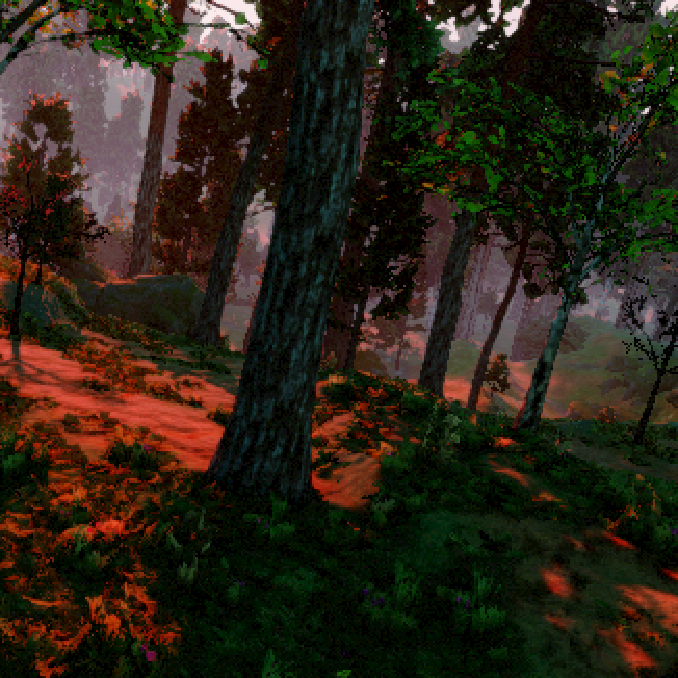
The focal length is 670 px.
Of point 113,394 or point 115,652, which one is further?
point 113,394

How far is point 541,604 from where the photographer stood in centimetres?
759

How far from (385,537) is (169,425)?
4212 millimetres

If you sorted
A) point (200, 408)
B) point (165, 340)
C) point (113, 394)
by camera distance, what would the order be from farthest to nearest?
point (165, 340), point (200, 408), point (113, 394)

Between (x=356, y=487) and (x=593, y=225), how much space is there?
6.04 m

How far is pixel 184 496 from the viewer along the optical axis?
320 inches

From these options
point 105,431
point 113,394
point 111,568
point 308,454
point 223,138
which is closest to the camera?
point 111,568

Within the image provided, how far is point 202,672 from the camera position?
17.5ft

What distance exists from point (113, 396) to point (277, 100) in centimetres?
1395

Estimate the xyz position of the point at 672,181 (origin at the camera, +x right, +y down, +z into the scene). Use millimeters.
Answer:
(33510, -16475, 73842)

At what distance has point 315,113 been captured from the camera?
25.2ft

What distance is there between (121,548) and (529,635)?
4073mm

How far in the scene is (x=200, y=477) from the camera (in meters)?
8.73

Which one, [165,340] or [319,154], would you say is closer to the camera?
[319,154]

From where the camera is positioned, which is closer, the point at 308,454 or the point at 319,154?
the point at 319,154

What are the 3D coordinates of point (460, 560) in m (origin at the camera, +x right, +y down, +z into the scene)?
(1.29, 2.49, 8.07)

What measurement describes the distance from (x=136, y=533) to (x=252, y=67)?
4380cm

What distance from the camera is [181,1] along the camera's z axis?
41966 mm

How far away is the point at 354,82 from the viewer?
7794 mm

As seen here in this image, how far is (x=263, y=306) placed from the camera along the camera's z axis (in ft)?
26.9

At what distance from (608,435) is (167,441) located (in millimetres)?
21186

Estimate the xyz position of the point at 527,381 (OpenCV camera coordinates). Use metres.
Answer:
(19.28, 4.28, 75.63)

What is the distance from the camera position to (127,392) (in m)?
12.1
